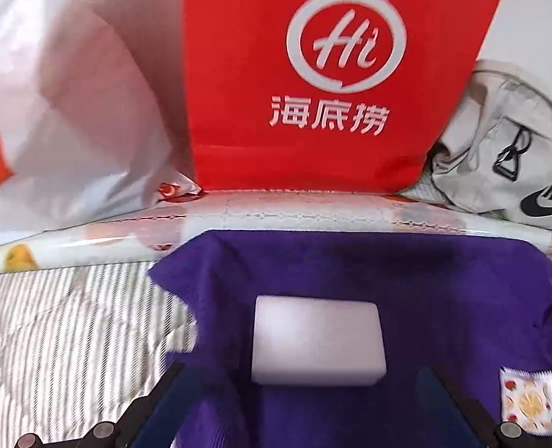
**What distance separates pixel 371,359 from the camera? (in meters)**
roughly 0.16 meters

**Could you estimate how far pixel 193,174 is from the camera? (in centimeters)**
roughly 29 centimeters

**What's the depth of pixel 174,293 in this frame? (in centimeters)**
roughly 20 centimeters

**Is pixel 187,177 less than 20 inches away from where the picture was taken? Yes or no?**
yes

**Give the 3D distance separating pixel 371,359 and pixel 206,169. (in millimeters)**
roughly 209 millimeters

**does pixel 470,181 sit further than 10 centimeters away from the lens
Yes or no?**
yes

